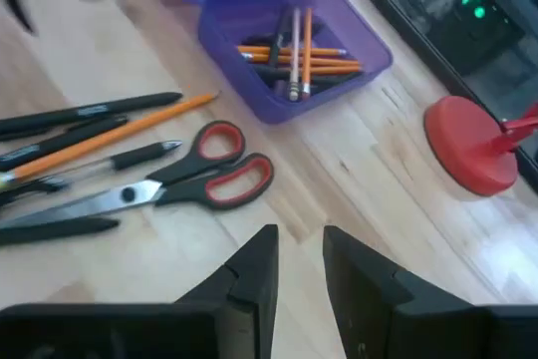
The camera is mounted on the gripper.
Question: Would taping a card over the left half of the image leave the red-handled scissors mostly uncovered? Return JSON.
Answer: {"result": "no"}

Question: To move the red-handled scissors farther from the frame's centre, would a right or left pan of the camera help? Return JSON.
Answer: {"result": "right"}

